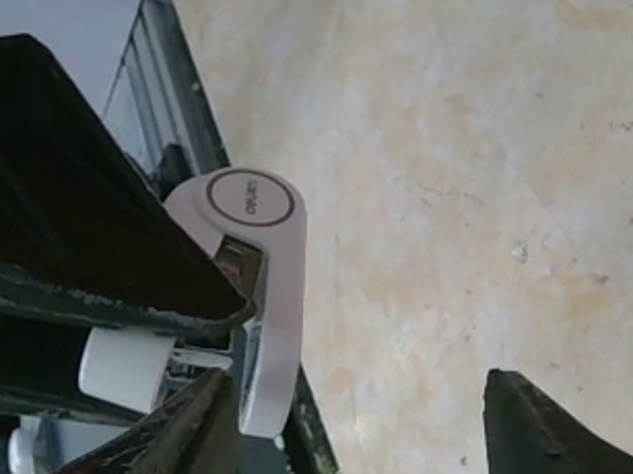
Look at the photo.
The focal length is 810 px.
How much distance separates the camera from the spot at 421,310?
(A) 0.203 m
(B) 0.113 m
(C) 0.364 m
(C) 0.364 m

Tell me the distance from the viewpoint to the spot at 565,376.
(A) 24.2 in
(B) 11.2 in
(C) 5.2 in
(B) 11.2 in

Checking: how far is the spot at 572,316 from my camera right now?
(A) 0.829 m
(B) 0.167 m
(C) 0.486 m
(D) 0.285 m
(D) 0.285 m

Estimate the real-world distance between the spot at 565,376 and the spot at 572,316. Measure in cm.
2.2 cm

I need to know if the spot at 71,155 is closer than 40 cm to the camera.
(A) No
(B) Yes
(B) Yes

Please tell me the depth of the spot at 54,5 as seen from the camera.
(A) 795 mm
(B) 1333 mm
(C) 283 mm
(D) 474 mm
(A) 795 mm

